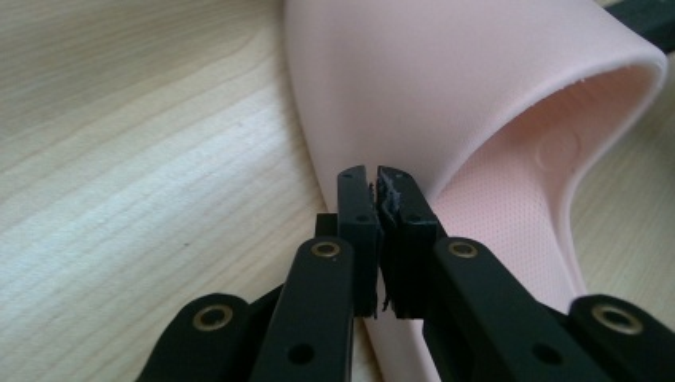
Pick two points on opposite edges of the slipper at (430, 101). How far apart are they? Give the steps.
Actual size ≈ 14.5 cm
Edge pixels: (286, 47), (593, 162)
Apparent size = √((593 − 286)² + (162 − 47)²) = 328 px
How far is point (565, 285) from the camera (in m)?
0.165
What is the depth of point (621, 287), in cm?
18.4
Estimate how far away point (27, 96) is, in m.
0.114
